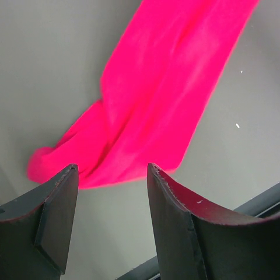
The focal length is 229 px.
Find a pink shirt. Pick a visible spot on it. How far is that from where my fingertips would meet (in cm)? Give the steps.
Where the fingertips would meet: at (111, 169), depth ≈ 14.9 cm
Pink shirt: at (154, 104), depth ≈ 33.7 cm
Ahead = object depth - fingertip depth = 33.7 - 14.9 = 18.8 cm
Right of the fingertips ≈ 6.4 cm
Down from the fingertips ≈ -7.2 cm
Distance = sqrt(ahead^2 + right^2 + down^2) = sqrt(18.8^2 + 6.4^2 + (-7.2)^2) = 21.1 cm
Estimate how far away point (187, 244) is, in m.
0.07
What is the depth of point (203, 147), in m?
0.37
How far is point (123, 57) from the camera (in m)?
0.34
